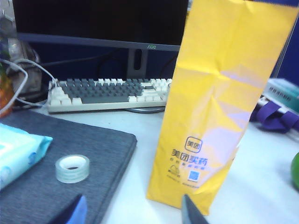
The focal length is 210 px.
- Quick one: is the yellow paper bag near (219, 102) leftward of the tool tip? Write 1 for yes and 0 for no.
- 0
- If the hand keeps moving straight where it points, how far until the fingertips are level with the yellow paper bag near (219, 102)? Answer in a sentence.
- The approach-axis offset between the TCP and the yellow paper bag near (219, 102) is 148 millimeters.
- Is the fingertip distance to the tape roll near (72, 168) shorter than 570 millimeters? Write 1 for yes and 0 for no.
- 1
